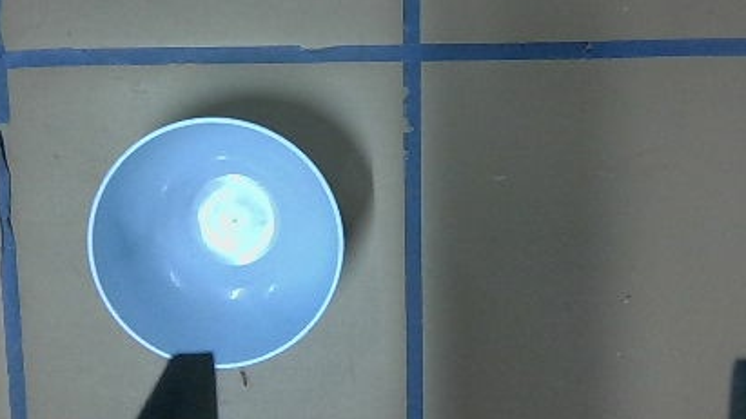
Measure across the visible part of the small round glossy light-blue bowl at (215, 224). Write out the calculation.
Real size ≈ 13.7 cm
Opposite edges: (90, 215), (340, 266)
Apparent size = √((340 - 90)² + (266 - 215)²) = 255 px
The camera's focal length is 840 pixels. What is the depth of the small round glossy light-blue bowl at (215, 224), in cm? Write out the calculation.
Depth = focal length × real size / apparent size = 840 × 13.7 / 255 = 45.1 cm
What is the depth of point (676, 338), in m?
0.50
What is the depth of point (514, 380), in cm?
50.6
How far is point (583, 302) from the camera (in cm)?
49.9
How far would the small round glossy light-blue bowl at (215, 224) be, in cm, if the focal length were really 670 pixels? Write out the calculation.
Depth = focal length × real size / apparent size = 670 × 13.7 / 255 = 36.0 cm
